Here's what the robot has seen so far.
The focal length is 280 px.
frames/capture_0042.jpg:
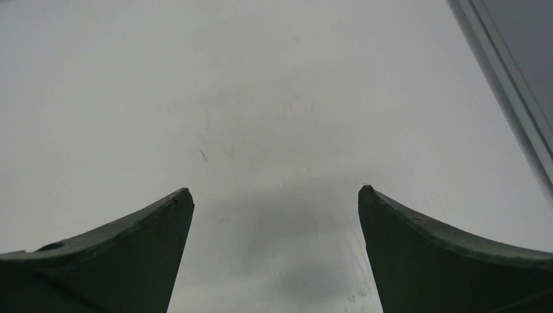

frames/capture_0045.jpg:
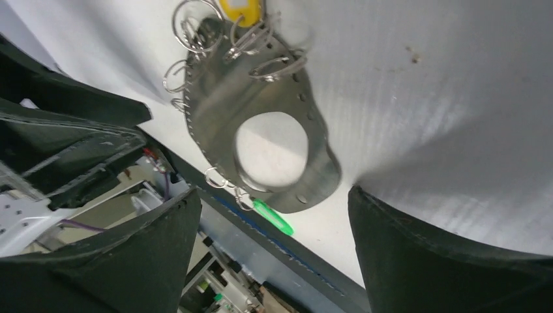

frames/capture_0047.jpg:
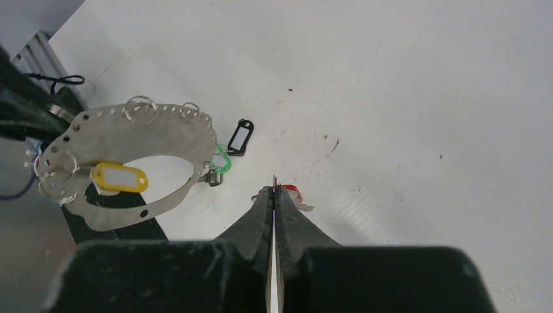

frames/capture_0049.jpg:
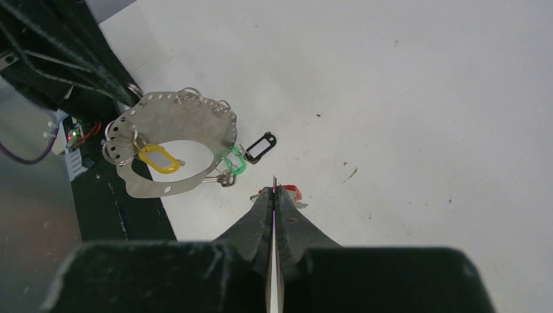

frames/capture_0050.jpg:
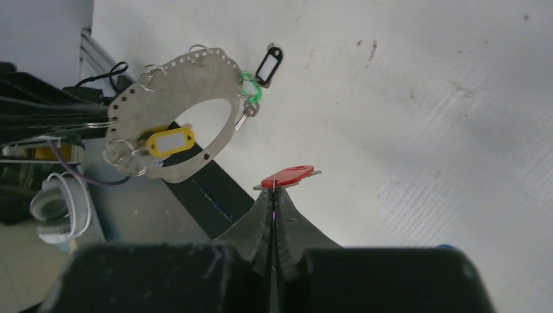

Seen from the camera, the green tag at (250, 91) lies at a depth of thirty-six centimetres.
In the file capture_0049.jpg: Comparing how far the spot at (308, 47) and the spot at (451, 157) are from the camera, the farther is the spot at (308, 47).
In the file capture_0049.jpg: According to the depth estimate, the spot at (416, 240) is thirty centimetres from the camera.
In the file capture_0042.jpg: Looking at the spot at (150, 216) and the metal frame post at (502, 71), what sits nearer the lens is the spot at (150, 216).
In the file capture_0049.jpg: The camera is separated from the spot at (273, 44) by forty-seven centimetres.
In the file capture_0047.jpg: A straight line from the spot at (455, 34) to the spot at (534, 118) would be twelve centimetres long.
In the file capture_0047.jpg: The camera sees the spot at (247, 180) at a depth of thirty-five centimetres.
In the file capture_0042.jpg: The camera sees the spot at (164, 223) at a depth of eleven centimetres.
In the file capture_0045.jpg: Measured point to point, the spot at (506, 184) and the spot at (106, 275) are twelve centimetres apart.
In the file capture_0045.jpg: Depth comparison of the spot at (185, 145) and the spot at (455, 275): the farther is the spot at (185, 145).
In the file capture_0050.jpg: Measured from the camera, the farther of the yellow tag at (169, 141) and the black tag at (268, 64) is the black tag.
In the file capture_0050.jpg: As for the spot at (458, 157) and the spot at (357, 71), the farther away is the spot at (357, 71).
